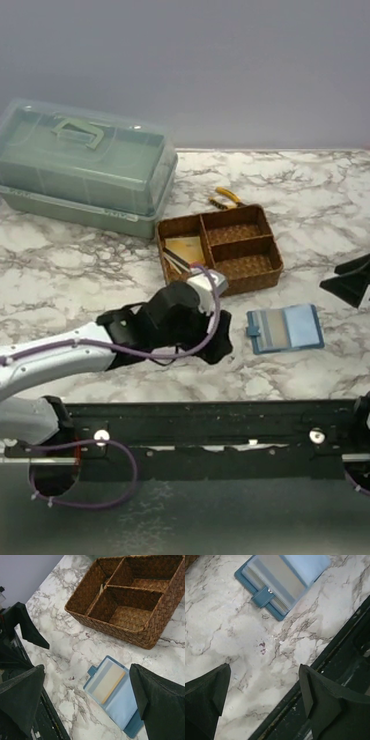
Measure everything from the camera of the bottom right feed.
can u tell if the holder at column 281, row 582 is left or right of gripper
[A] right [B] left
[A] right
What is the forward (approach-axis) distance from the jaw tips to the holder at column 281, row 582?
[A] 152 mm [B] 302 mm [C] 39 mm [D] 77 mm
[A] 152 mm
